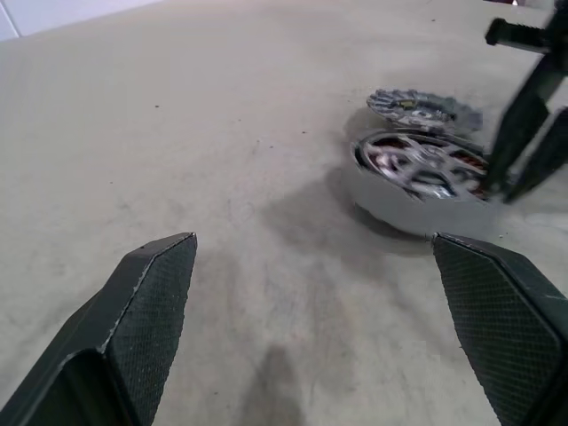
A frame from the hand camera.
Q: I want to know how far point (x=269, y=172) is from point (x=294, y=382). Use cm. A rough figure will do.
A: 15 centimetres
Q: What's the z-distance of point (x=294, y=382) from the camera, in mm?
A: 148 millimetres
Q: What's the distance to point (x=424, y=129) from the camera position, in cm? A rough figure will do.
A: 25 centimetres
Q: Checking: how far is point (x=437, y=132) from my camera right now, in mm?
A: 244 millimetres
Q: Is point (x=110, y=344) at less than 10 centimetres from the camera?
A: yes
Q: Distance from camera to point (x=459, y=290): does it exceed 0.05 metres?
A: yes
